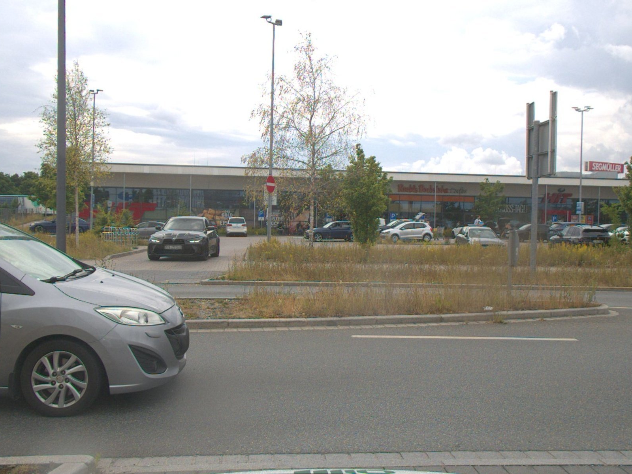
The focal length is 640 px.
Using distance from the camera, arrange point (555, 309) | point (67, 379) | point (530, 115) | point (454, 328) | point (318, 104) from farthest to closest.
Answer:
point (318, 104)
point (530, 115)
point (555, 309)
point (454, 328)
point (67, 379)

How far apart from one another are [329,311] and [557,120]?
9912 mm

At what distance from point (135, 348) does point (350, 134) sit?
788 inches

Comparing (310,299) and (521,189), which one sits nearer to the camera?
(310,299)

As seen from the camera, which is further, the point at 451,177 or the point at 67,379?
the point at 451,177

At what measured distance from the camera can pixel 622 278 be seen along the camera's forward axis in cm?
1690

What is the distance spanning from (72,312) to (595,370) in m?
5.33

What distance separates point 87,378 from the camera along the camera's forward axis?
16.6 feet

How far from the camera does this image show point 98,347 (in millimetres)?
5090

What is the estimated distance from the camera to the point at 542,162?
57.0 ft

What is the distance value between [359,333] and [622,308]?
5.74 metres

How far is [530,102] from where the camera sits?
1819cm

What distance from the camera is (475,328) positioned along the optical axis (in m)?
9.11

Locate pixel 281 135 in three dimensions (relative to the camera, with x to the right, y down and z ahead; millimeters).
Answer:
(-1319, -3676, 24200)

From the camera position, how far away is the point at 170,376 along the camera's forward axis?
629cm

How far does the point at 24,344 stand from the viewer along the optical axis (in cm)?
499

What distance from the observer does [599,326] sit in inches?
375

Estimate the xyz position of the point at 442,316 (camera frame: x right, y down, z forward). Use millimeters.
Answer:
(1901, 1142, 9613)

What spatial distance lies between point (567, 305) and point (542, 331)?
7.15 ft

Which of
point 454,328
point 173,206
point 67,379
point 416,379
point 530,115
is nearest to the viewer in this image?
point 67,379

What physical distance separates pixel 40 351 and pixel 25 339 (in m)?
0.15

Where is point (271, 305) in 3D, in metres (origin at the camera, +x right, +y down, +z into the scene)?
(-0.70, 1.03, 10.01)

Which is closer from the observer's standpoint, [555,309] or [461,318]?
[461,318]
